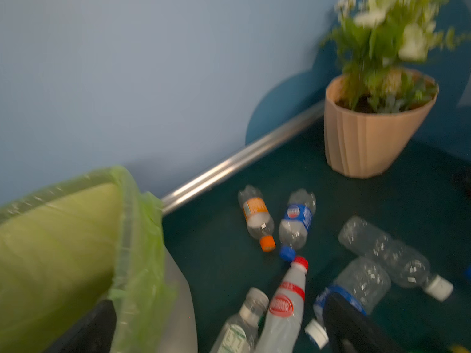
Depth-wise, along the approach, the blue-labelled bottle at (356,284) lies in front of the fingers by 7.1 inches.
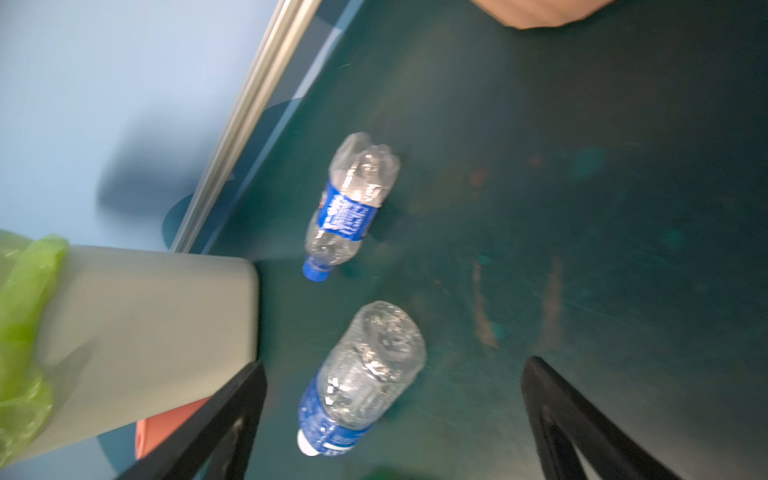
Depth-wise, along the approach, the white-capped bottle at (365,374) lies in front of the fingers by 2.5 inches.
